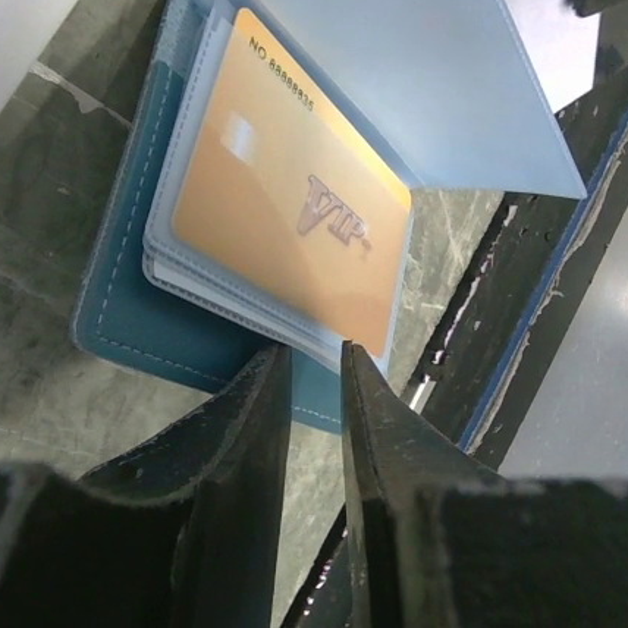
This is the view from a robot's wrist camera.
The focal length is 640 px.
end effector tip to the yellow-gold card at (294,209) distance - 3.4 centimeters
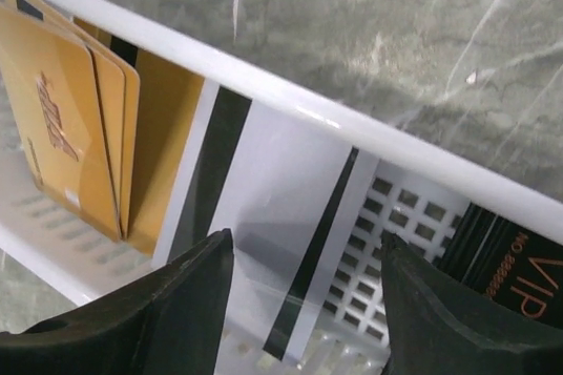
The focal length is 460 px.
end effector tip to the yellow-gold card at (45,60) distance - 10.4 centimeters
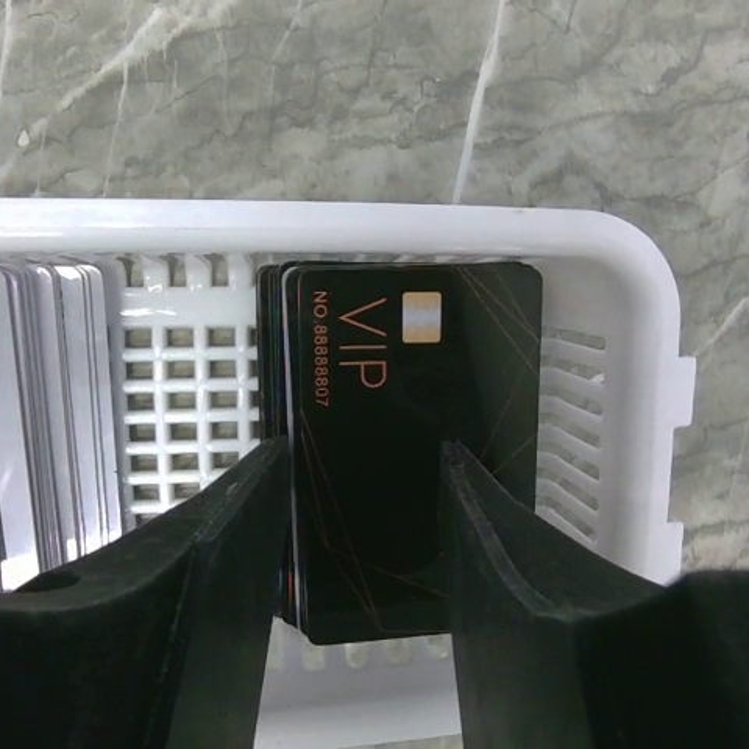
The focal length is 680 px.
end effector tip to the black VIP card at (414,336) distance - 3.0 centimeters
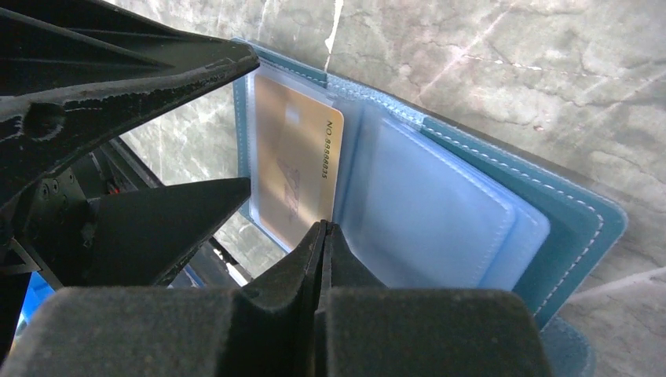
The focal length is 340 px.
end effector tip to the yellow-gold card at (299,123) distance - 4.7 centimeters
